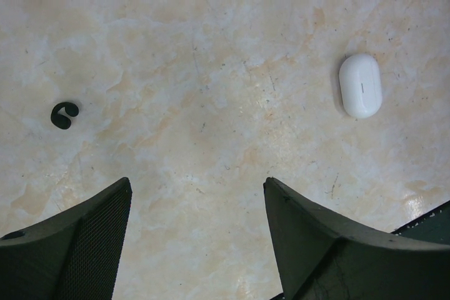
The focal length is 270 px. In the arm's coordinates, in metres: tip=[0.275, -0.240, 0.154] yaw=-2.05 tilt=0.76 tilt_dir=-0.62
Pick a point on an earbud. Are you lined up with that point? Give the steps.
Earbud: at (60, 120)
Going straight down, the gripper lands at: (180, 152)
Offset right in the picture ≈ -0.114 m
Offset up in the picture ≈ 0.034 m
Picture right, in the arm's axes = (cos(yaw), sin(yaw)) = (cos(-2.05), sin(-2.05)) = (-0.461, -0.887)
Picture up, in the arm's axes = (-sin(yaw), cos(yaw)) = (0.887, -0.461)
Move = offset right × picture right + offset up × picture up = -0.114 × (-0.461, -0.887) + 0.034 × (0.887, -0.461) = (0.083, 0.085) m
Goal = tip + move = (0.275, -0.240) + (0.083, 0.085) = (0.358, -0.155) m
Length of the move = √(0.083² + 0.085²) = 0.119 m
Lined up (within 0.02 m)? 0.119 ≥ 0.02, so no
